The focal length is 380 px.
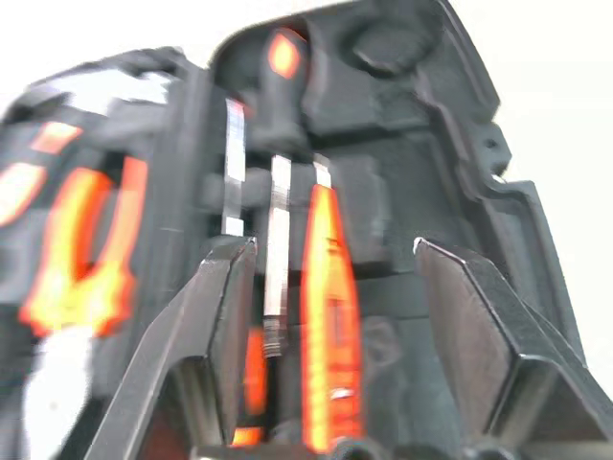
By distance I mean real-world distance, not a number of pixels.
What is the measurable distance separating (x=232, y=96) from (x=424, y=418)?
185 millimetres

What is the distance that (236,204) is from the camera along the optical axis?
17.3 centimetres

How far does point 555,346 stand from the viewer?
0.212ft

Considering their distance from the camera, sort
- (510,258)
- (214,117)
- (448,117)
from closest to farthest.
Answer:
(510,258) → (448,117) → (214,117)

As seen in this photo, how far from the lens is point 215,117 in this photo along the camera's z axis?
0.658ft

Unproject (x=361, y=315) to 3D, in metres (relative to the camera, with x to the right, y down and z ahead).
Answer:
(0.023, 0.032, 0.145)

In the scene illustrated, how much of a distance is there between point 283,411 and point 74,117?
0.690 feet

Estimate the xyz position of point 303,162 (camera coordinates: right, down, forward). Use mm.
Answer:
(0, -33, 179)

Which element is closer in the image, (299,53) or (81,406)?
(81,406)

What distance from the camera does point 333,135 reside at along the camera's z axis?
0.185 m

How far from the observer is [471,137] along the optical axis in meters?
0.155

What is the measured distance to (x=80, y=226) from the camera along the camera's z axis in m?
0.180

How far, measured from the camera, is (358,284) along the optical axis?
15.4cm

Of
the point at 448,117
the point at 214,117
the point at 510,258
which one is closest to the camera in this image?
the point at 510,258

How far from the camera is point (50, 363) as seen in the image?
15.0 centimetres

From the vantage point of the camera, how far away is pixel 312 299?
138 mm

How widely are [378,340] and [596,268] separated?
92 mm

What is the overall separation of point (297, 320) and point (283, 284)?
0.015 metres

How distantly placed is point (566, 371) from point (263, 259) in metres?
0.114

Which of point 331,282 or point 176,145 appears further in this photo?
point 176,145

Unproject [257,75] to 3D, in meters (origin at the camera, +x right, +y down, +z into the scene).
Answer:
(-0.027, -0.092, 0.219)

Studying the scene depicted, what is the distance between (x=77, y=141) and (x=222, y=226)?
11.4 centimetres

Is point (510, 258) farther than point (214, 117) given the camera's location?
No
